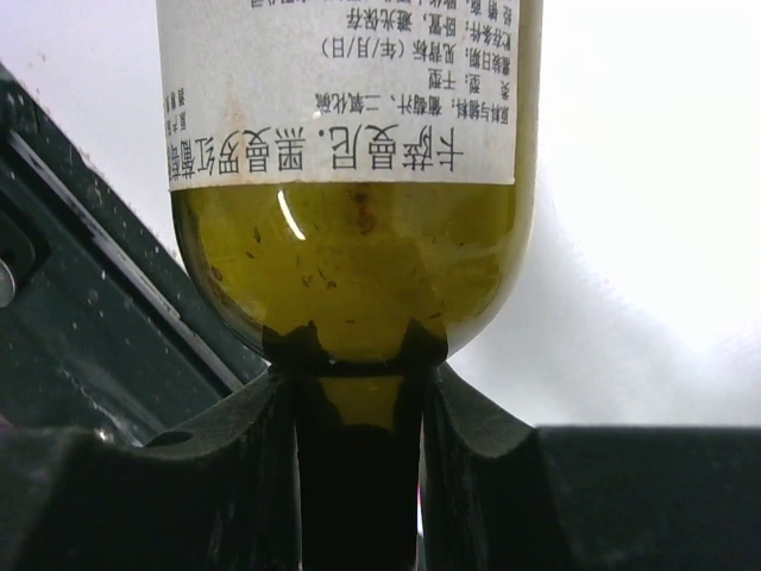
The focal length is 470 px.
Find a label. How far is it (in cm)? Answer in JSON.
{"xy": [287, 89], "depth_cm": 7.6}
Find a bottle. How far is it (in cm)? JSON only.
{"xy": [352, 139], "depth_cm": 7.7}
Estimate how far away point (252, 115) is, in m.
0.078
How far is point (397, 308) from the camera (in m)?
0.086
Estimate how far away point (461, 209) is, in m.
0.085
